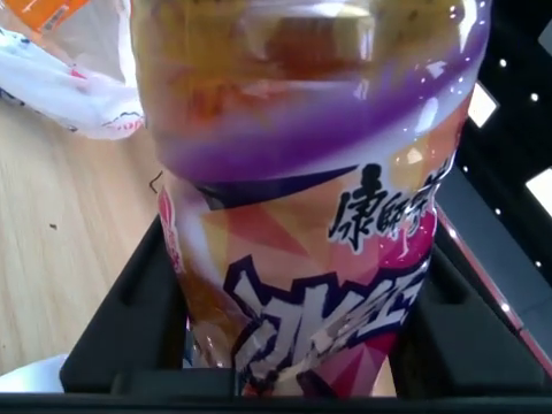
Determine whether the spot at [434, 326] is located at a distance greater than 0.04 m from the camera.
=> yes
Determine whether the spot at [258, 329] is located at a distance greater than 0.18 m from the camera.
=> no
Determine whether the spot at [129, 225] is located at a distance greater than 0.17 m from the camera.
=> yes
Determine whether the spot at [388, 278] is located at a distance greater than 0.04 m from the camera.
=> yes
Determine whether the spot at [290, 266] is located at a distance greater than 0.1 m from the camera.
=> no
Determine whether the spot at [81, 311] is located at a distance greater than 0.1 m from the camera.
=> yes
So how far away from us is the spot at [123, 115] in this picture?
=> 0.317 m
